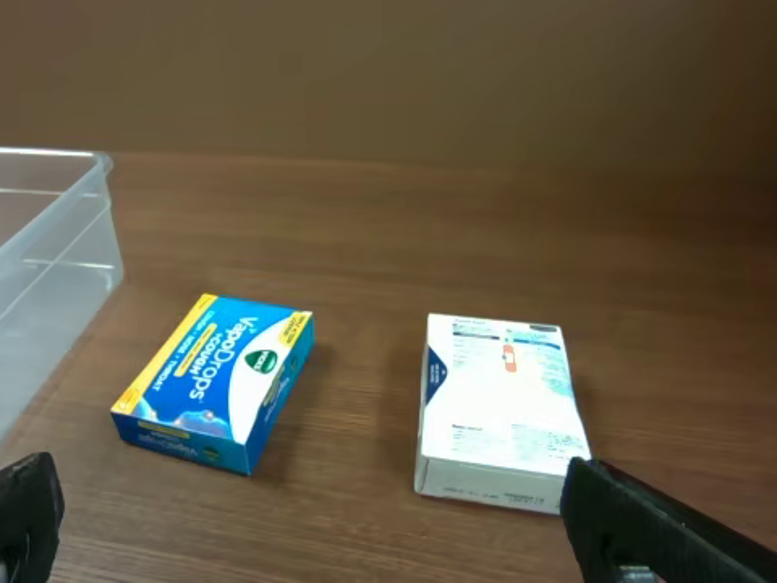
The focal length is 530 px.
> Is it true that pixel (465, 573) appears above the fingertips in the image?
No
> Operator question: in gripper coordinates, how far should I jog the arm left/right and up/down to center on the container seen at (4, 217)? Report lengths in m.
Left by 0.259 m and down by 0.049 m
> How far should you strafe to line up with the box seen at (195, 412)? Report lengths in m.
Left by 0.071 m
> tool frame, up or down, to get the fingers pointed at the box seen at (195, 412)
Down
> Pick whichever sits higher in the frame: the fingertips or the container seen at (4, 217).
The container seen at (4, 217)
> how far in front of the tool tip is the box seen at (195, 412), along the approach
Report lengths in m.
About 0.156 m
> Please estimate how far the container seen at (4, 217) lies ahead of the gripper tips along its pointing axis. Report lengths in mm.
About 328 mm
